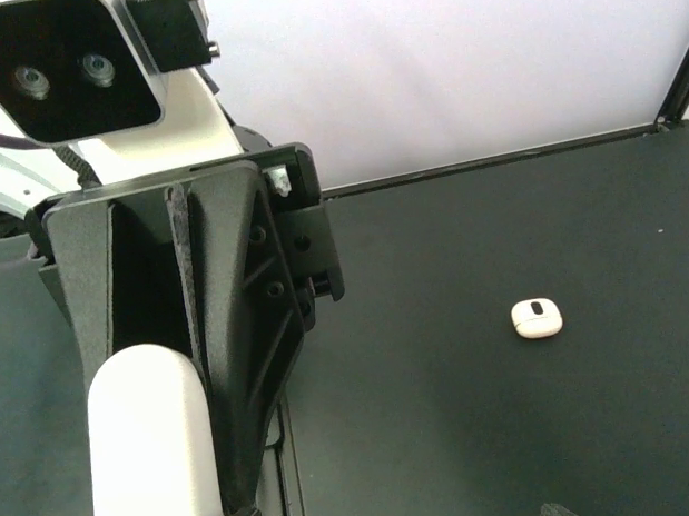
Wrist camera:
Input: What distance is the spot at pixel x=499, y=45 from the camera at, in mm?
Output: 655
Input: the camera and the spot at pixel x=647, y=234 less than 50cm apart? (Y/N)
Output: N
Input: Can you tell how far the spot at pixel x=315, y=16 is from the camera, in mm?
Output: 583
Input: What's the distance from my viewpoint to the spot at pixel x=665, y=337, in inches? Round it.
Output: 20
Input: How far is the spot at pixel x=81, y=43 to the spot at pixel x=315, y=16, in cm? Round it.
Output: 51
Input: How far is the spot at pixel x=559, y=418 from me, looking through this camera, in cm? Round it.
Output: 47
